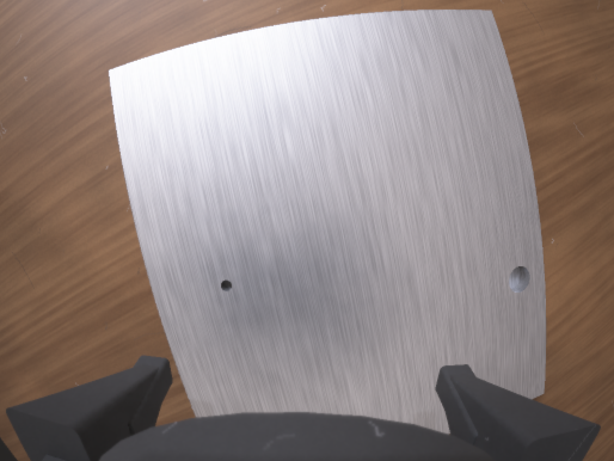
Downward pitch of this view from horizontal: 83°
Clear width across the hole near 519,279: 1cm
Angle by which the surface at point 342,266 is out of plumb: 90°
